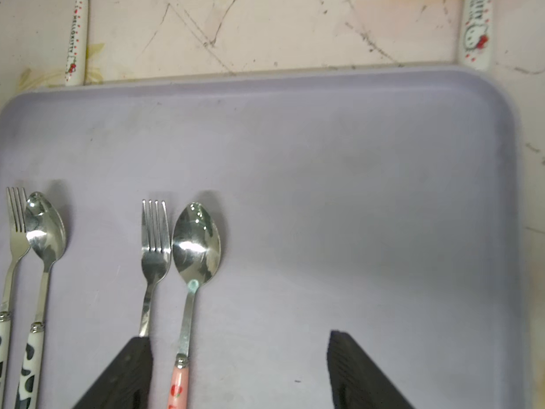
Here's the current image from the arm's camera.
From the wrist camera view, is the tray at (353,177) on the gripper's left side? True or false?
False
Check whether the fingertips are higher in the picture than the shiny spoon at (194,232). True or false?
False.
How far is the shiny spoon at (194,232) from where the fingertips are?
10.5 centimeters in a straight line.
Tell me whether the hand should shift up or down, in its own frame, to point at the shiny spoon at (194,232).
It's down.
